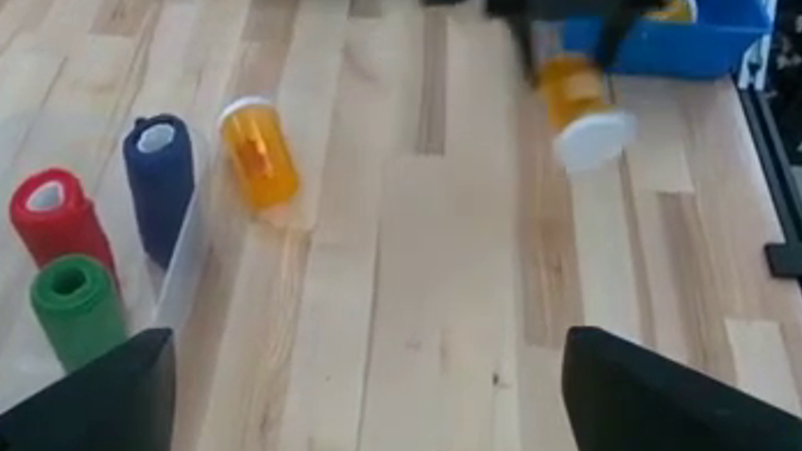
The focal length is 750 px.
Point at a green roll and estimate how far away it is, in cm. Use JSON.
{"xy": [72, 292], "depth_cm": 37.0}
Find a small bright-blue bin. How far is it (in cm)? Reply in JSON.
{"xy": [694, 52], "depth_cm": 61.3}
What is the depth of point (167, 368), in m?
0.102
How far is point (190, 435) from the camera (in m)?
0.434
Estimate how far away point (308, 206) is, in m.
0.542
